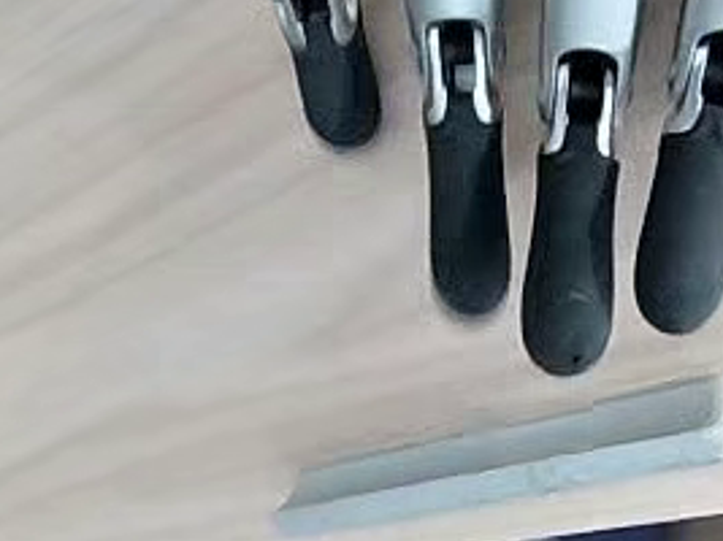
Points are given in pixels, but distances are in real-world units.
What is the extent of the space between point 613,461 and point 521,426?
1.34 inches

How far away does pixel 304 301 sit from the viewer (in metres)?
0.23

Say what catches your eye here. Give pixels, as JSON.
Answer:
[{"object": "slim grey handle strip", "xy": [507, 453]}]

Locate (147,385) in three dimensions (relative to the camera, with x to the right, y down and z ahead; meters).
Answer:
(-0.062, 0.035, 0.272)

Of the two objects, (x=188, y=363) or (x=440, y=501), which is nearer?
(x=440, y=501)

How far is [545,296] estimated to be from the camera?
0.466ft

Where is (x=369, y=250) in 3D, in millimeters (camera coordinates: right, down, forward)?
(2, -5, 206)

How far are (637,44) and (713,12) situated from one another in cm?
2.3

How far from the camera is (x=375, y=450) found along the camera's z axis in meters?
0.25

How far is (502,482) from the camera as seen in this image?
209mm

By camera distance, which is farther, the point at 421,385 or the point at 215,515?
the point at 215,515

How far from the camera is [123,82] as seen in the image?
0.676 feet

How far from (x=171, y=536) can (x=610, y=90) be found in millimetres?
248

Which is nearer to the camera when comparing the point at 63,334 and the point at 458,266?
the point at 458,266

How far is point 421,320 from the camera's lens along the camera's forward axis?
21.3 centimetres

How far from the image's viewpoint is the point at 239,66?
0.624 ft

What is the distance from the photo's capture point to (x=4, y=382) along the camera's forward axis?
299 millimetres

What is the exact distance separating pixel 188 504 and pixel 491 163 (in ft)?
0.66
